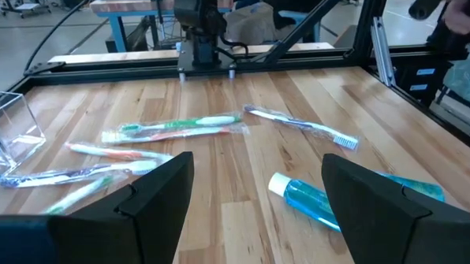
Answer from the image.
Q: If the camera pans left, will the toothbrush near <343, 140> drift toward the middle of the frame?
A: No
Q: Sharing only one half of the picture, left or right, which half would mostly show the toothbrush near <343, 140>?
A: Right
